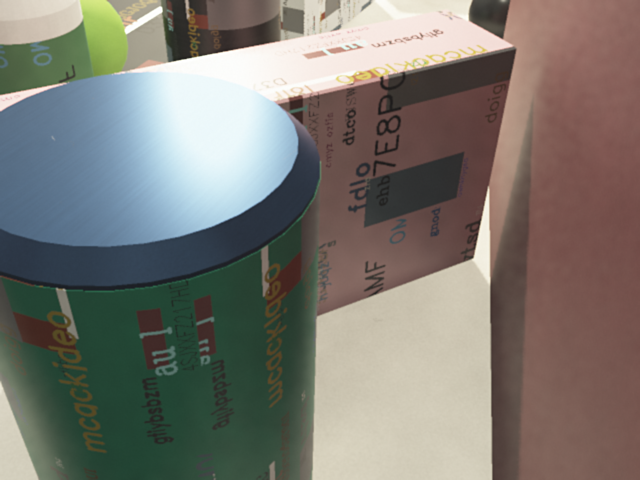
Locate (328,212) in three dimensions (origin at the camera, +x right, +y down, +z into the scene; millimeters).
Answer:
(3, -9, 235)

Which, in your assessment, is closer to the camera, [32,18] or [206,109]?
[206,109]

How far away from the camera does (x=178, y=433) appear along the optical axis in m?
0.123

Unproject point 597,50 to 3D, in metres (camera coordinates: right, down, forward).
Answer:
(0.057, -0.039, 0.146)

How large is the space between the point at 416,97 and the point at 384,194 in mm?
36

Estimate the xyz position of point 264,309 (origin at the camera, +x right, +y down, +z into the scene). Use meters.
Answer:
(-0.009, 0.012, 0.117)

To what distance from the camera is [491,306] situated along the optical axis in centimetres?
26.6

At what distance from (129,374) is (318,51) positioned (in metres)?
0.145

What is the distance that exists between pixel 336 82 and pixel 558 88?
0.063m

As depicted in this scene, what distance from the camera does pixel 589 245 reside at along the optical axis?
0.132 metres

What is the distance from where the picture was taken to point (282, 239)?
0.113 meters

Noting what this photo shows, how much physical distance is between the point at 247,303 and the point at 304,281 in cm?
1.6

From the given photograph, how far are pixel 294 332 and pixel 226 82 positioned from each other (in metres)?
0.053

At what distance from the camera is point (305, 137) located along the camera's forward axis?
13.0 centimetres

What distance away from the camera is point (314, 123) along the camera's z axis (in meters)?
0.211

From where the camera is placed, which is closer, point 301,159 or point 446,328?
point 301,159

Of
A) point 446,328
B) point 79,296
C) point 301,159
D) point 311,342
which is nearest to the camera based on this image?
point 79,296

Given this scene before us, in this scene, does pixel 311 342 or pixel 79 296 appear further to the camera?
pixel 311 342

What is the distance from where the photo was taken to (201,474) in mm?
133

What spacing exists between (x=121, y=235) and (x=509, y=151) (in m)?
0.201

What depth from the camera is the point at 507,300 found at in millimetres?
227

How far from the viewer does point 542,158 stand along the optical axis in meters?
0.196

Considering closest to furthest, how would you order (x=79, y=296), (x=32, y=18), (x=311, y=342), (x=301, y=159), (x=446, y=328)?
(x=79, y=296)
(x=301, y=159)
(x=311, y=342)
(x=446, y=328)
(x=32, y=18)
